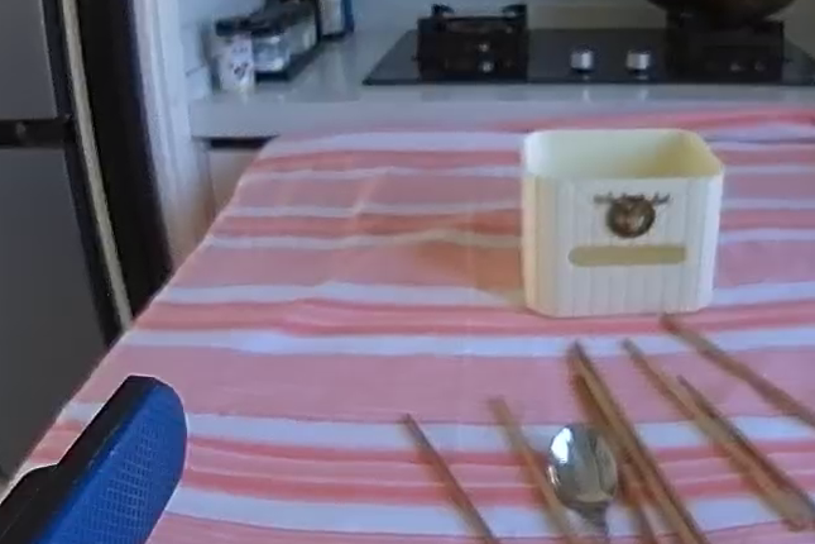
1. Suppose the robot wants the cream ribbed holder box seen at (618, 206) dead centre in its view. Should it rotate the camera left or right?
Right
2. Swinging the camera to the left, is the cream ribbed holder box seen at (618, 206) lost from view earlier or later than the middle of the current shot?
Earlier
